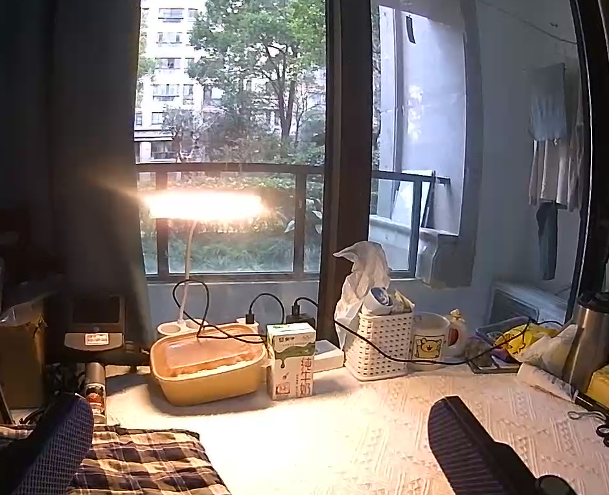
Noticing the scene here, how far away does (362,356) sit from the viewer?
63.8cm

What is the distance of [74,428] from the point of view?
0.08 metres

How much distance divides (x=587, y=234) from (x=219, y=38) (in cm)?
118.0

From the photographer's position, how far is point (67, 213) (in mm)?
508

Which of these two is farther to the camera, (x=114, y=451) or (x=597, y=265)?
(x=597, y=265)

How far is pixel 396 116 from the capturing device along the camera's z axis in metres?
2.92

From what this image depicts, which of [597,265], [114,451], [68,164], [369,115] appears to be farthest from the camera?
[597,265]

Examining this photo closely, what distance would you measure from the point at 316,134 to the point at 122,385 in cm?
73.1

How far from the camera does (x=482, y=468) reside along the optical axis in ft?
0.23

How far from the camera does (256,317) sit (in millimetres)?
666

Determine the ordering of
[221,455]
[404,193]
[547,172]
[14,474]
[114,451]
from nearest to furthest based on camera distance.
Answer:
[14,474] < [114,451] < [221,455] < [547,172] < [404,193]

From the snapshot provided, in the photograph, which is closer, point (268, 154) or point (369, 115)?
point (369, 115)

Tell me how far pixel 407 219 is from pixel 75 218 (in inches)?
90.79

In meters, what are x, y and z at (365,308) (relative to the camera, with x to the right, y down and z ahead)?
(0.099, 0.096, 0.631)

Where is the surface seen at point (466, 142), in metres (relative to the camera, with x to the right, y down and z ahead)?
(1.037, -0.674, 2.331)

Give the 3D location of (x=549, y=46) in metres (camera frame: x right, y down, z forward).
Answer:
(1.386, -1.142, 1.709)

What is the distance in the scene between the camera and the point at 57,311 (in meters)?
0.51

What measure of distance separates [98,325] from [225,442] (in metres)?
0.25

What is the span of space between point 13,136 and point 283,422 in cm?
59.9

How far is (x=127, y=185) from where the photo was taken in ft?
1.74

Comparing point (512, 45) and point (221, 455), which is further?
point (512, 45)

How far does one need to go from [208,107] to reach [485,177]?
197.5 cm

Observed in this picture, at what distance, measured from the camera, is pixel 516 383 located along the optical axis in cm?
61.1
